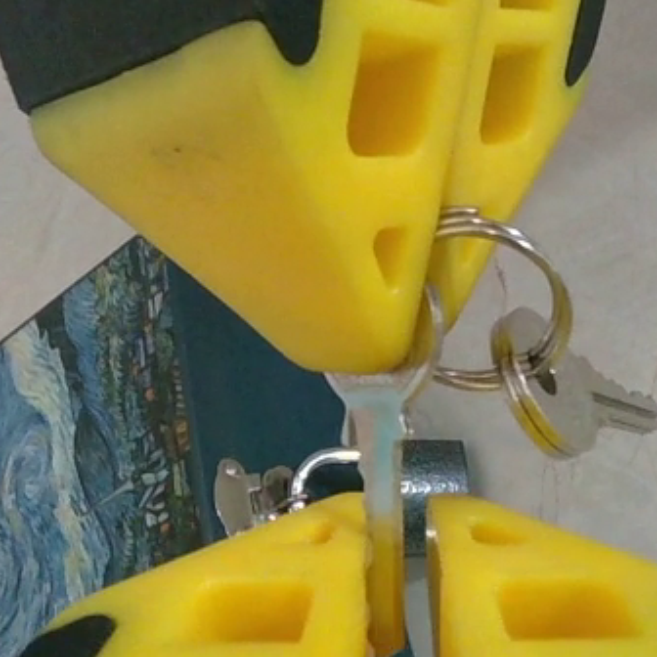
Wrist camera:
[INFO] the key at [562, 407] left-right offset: Right by 1.6 cm.
